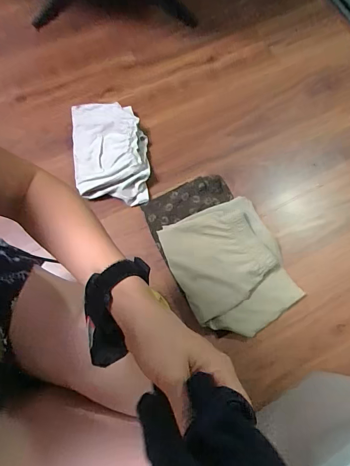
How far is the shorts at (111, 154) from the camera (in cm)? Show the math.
Endpoints: (117, 102), (118, 199)
Actual size ≈ 26.7 cm
Size in pixels = √((118 − 117)² + (199 − 102)²) = 97 px
Focal length ≈ 340 px
Distance = focal length × actual size ÷ size in pixels = 340 × 26.7 ÷ 97 = 93.6 cm
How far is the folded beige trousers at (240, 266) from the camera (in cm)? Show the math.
Endpoints: (199, 211), (262, 329)
Actual size ≈ 33.1 cm
Size in pixels = √((262 − 199)² + (329 − 211)²) = 134 px
Distance = focal length × actual size ÷ size in pixels = 340 × 33.1 ÷ 134 = 84.0 cm
